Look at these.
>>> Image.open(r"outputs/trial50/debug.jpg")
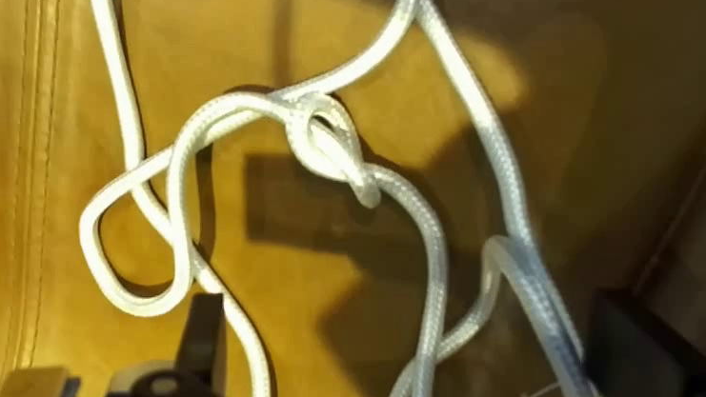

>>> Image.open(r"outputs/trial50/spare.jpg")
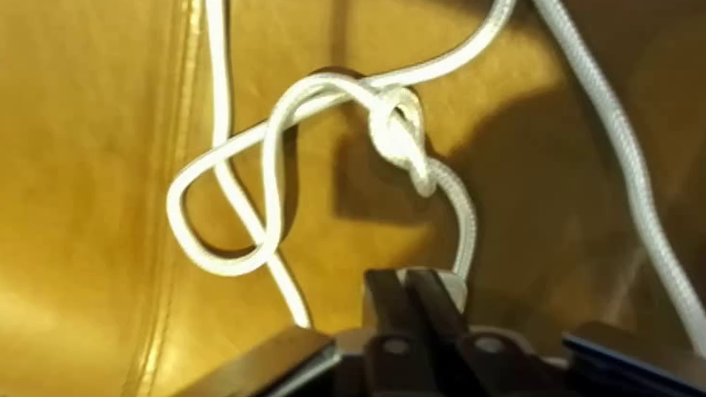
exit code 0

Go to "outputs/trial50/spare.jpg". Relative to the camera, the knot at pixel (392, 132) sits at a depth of 248 mm.
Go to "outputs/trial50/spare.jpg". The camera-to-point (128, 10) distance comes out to 264 mm.
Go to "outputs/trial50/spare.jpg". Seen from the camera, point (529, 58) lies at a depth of 241 mm.
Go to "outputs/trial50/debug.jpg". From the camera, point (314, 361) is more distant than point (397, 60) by 34 mm.
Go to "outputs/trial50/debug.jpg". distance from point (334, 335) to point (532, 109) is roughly 102 mm
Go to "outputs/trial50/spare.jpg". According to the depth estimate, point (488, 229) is 260 mm from the camera.
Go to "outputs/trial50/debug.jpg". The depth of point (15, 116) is 241 mm.
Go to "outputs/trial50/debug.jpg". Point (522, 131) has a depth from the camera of 220 mm.
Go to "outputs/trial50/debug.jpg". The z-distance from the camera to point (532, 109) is 218 mm.
